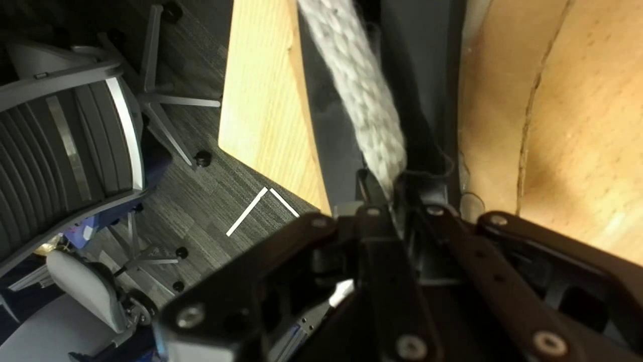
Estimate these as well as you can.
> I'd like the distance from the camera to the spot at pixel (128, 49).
Approximately 136.3cm
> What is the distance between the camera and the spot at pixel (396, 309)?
Approximately 7.4cm
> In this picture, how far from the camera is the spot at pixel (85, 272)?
Approximately 171.8cm
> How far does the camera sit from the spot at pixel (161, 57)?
Approximately 133.8cm
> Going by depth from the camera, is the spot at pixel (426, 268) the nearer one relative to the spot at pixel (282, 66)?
Yes
